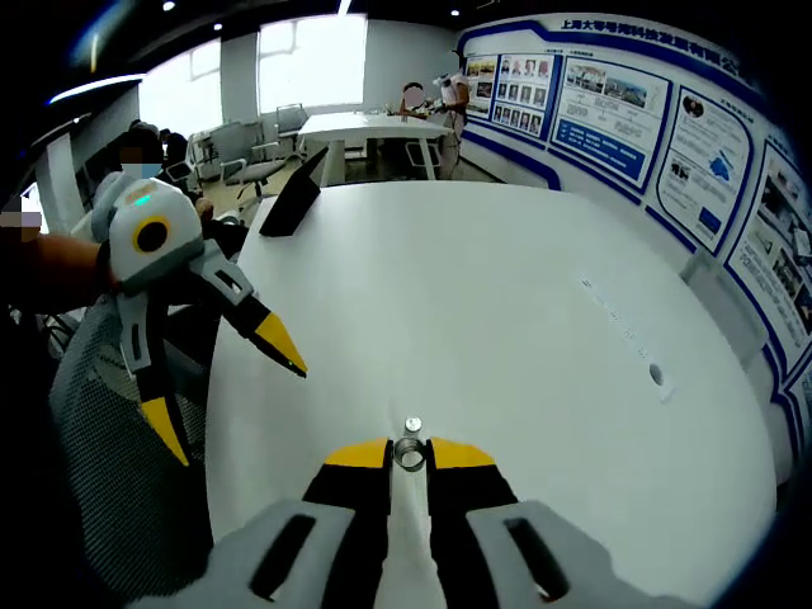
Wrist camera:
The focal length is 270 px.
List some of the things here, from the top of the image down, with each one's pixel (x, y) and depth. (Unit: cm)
- gray office chair: [291, 118]; 288.3 cm
- white table: [333, 130]; 149.4 cm
- gray office chair: [239, 165]; 160.1 cm
- white table: [533, 329]; 32.7 cm

